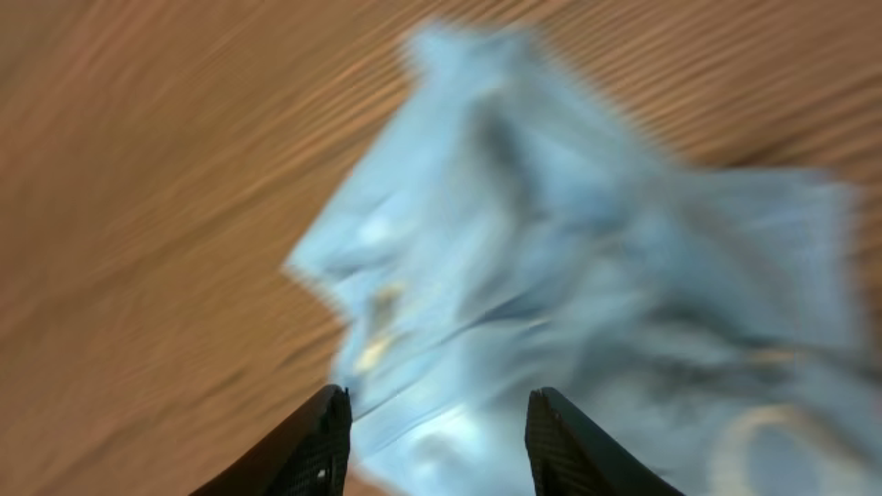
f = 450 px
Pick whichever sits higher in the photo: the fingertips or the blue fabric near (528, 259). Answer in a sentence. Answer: In the photo, the blue fabric near (528, 259) appears higher than the fingertips.
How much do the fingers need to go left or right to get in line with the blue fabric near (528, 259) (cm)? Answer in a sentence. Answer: The left/right displacement of the blue fabric relative to the tool tip is 4.0 centimetres to the right.
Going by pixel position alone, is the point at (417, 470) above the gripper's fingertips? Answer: No.
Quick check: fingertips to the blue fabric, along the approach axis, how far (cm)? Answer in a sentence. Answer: Ignoring sideways offset, the blue fabric is ahead of the fingertips along the gripper's axis by 10.9 centimetres.
